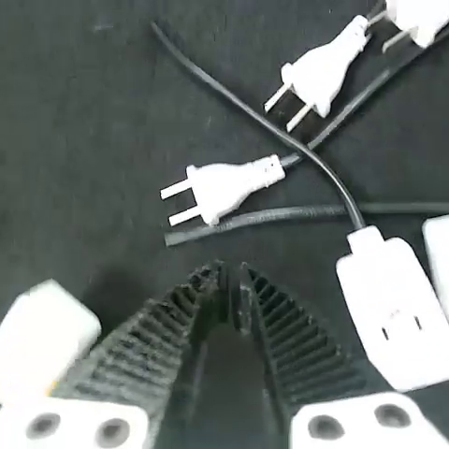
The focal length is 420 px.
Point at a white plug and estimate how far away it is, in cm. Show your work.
Location: (314, 77)
Opposite edges: (298, 59), (342, 83)
Apparent span = sqrt((342 - 298)^2 + (83 - 59)^2) = 50 px
Actual span: about 2.0 cm
Distance from the camera = focal length * actual span / apparent span = 420 * 2.0 / 50 = 16.8 cm
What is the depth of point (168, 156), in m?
0.192
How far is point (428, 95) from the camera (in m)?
0.167
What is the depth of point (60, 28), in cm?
20.4
